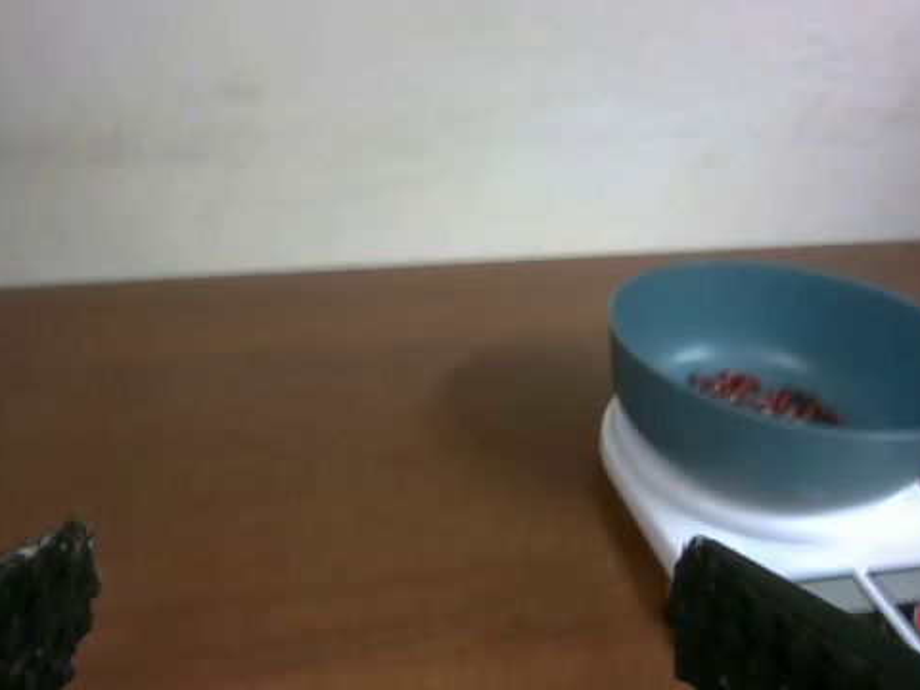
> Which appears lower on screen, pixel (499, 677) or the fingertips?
In the image, pixel (499, 677) appears lower than the fingertips.
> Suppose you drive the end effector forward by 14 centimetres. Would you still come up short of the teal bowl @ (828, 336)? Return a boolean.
true
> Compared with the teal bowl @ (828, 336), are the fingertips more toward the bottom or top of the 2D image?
The fingertips are nearer the bottom of the 2D image than the teal bowl @ (828, 336).
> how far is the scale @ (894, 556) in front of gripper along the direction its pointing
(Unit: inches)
About 5.6 inches.
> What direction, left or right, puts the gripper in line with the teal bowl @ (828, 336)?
Right, that's it.
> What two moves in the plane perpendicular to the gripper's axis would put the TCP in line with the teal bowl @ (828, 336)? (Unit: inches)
Aligning the claw with the teal bowl @ (828, 336) in the gripper's own frame takes 9.9 inches right and 3.1 inches down.
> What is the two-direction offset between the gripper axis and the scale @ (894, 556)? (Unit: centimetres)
The sideways and vertical offset from the gripper's axis to the scale @ (894, 556) is 23.1 centimetres right and 14.0 centimetres down.
